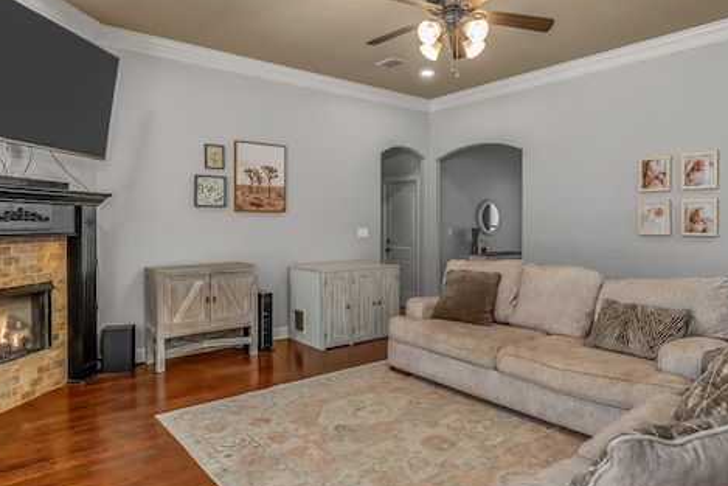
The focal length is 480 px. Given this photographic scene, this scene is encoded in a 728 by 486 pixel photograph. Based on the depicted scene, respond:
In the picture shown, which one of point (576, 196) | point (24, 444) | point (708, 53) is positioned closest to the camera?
point (24, 444)

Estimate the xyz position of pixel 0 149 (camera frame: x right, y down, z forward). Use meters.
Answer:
(-2.61, -0.67, 3.53)

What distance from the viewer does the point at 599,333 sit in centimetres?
327

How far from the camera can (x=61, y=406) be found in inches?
137

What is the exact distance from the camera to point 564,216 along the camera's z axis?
530cm

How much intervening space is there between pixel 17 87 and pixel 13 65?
137 millimetres

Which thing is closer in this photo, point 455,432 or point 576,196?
point 455,432

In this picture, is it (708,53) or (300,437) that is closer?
(300,437)

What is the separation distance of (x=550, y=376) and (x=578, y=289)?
97 centimetres

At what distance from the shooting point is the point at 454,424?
10.4 ft

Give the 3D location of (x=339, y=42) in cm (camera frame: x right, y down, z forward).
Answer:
(-23, -189, 457)

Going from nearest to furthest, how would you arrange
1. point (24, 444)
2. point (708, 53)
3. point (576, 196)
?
point (24, 444)
point (708, 53)
point (576, 196)

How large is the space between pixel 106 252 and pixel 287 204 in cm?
193

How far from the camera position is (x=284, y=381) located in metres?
4.06

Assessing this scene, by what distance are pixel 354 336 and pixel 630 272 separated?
2.89m

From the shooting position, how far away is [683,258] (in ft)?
14.4

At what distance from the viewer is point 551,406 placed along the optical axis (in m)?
3.04

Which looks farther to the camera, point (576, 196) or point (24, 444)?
point (576, 196)

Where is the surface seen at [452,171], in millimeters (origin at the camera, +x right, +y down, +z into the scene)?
(1346, -1077, 7285)

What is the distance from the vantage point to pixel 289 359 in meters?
4.70

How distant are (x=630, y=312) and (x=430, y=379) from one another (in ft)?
5.16

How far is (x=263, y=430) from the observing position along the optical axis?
3.09m

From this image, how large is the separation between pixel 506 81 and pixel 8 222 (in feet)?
16.7
